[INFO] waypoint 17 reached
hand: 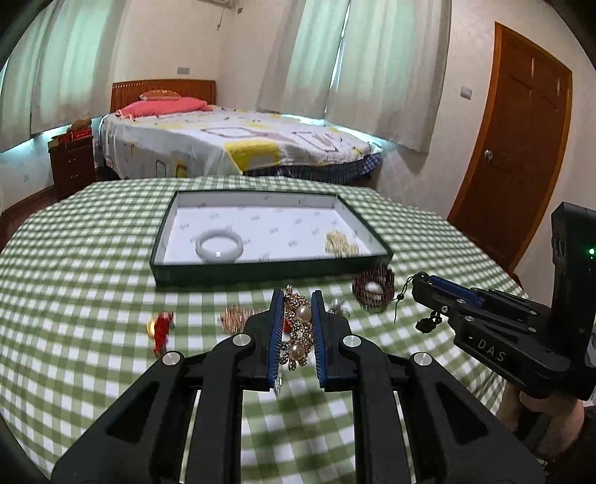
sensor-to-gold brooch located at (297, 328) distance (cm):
12.1
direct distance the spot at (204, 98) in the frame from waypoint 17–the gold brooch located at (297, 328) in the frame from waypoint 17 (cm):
302.4
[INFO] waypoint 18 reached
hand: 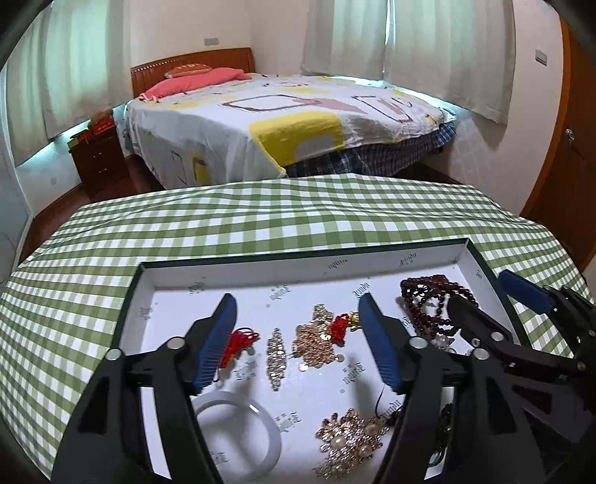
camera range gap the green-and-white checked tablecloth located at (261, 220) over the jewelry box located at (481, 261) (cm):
7.6
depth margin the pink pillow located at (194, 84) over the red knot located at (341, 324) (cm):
119.1
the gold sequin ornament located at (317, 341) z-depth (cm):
15.9
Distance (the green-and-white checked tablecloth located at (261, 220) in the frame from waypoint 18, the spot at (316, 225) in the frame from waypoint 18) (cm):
6.1
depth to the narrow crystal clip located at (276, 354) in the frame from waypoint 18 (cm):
15.2
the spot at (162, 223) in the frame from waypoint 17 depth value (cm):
27.9
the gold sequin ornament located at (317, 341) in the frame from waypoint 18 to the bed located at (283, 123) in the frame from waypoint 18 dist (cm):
35.0
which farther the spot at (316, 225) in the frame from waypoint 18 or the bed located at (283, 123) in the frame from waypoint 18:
bed located at (283, 123) in the frame from waypoint 18
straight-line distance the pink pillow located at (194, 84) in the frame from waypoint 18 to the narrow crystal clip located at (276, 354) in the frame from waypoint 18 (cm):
194.0
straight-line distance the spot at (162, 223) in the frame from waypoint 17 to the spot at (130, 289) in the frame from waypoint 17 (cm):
10.5
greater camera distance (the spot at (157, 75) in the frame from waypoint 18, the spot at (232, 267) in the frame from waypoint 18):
spot at (157, 75) in the frame from waypoint 18
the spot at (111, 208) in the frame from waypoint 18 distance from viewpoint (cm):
33.4
